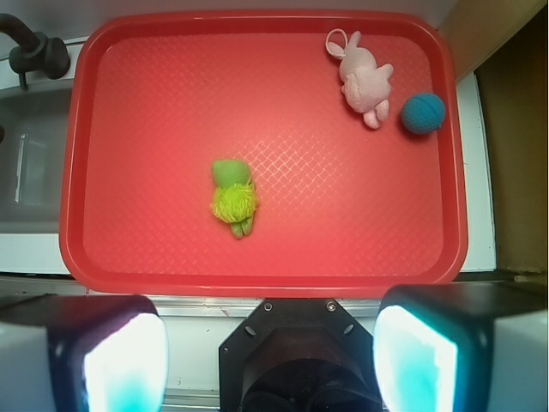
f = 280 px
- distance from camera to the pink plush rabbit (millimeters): 291
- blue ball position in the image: (423, 112)
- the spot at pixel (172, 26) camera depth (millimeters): 310
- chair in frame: No
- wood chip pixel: Wood chip not found
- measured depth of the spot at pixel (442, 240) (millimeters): 292
